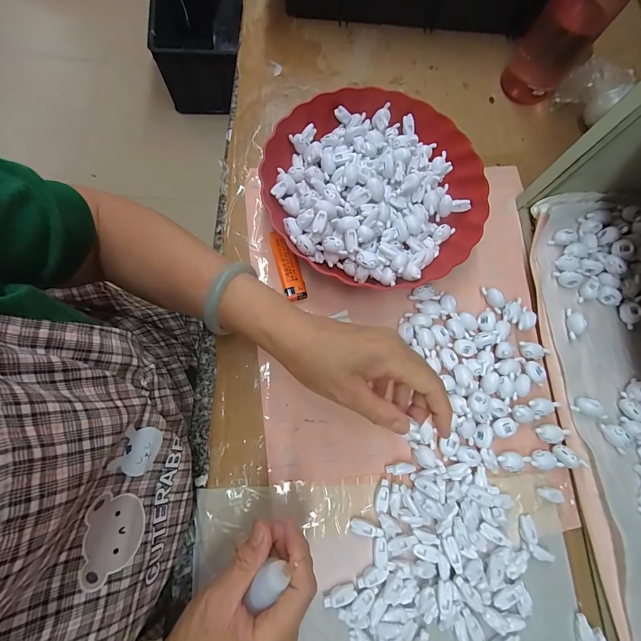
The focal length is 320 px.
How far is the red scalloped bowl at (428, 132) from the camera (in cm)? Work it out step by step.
Edge pixels: (260, 187), (489, 187)
Actual size ≈ 25.8 cm
Size in the image = 489 - 260 = 229 px
Distance = focal length · actual size / size in the image = 320 · 25.8 / 229 = 36.1 cm
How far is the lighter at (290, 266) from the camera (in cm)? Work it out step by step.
Edge pixels: (274, 231), (295, 301)
Actual size ≈ 8.1 cm
Size in the image = √((295 - 274)² + (301 - 231)²) = 73 px
Distance = focal length · actual size / size in the image = 320 · 8.1 / 73 = 35.5 cm
